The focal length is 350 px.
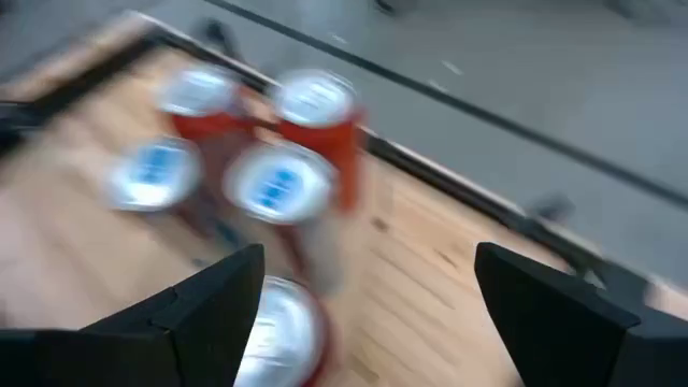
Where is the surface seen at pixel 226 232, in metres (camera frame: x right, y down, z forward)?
(-0.079, 0.025, 0.241)

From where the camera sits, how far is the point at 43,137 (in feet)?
2.067

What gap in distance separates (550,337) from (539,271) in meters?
0.015

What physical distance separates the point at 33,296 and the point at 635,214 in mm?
1860

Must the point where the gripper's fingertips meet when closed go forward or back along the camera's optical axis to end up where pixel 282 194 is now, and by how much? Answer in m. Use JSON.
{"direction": "forward", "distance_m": 0.077}

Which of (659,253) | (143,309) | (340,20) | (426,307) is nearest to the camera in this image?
(143,309)

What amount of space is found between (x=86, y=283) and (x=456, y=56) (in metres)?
2.059

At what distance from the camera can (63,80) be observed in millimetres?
704

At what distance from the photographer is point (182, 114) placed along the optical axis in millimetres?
243

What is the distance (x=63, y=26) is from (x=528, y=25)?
120.52 inches

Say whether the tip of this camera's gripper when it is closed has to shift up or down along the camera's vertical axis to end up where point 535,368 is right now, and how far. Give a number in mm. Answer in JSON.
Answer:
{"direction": "down", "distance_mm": 21}

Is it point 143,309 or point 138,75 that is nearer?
point 143,309

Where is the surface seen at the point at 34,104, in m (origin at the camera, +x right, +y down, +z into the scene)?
(-0.592, -0.177, 0.668)

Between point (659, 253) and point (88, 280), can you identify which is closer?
point (88, 280)

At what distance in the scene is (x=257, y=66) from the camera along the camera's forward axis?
2.102m

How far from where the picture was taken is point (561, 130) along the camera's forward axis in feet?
5.417

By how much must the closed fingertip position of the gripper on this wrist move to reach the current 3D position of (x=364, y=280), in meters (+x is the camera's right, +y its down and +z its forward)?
(0.020, 0.088, 0.335)

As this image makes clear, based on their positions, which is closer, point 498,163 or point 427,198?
point 427,198

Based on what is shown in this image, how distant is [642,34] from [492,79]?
93.0cm

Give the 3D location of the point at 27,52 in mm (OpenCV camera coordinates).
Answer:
(-2030, -934, 2236)

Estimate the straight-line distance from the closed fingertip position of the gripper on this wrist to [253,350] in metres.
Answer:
0.084

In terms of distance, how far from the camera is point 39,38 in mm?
2308

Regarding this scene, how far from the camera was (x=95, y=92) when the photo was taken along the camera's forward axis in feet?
2.256

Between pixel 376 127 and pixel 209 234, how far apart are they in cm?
159.6

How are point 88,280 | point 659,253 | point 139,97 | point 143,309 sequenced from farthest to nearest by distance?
point 659,253 → point 139,97 → point 88,280 → point 143,309

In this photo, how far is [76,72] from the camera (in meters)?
0.715

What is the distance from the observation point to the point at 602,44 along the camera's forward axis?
76.31 inches
